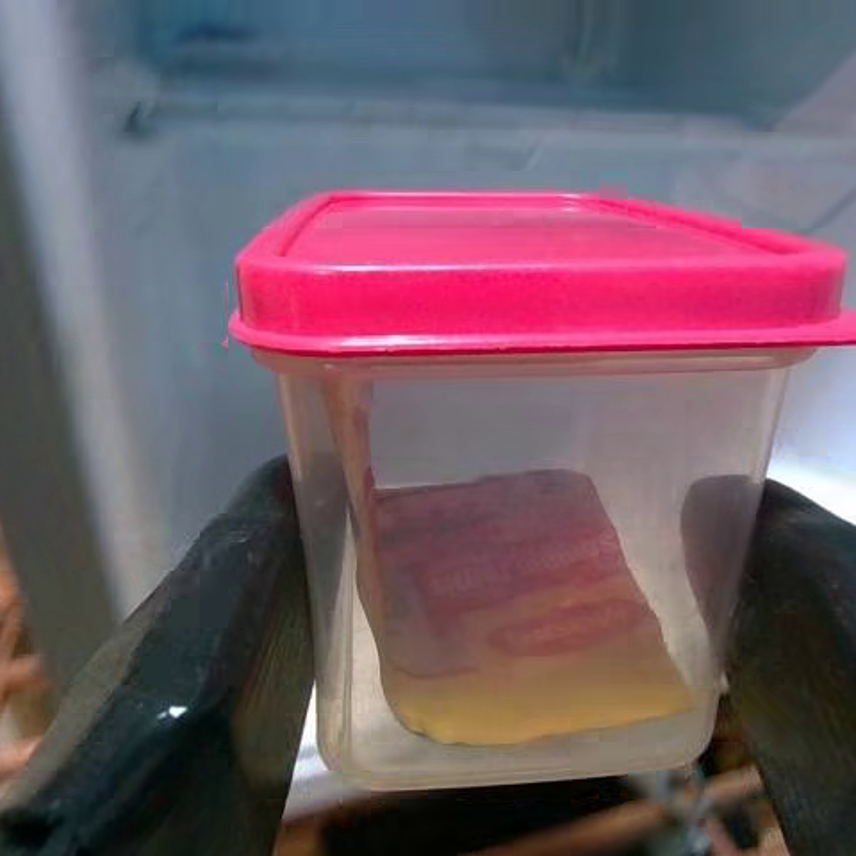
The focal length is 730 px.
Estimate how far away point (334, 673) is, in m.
0.093
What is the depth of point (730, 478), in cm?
8.1
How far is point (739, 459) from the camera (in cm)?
8.0
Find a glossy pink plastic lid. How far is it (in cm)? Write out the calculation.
Location: (535, 268)
Edges: (234, 274), (844, 274)
Apparent span = 844 - 234 = 610 px
Actual span: about 5.9 cm
Distance from the camera = focal length * actual span / apparent span = 730 * 5.9 / 610 = 7.1 cm
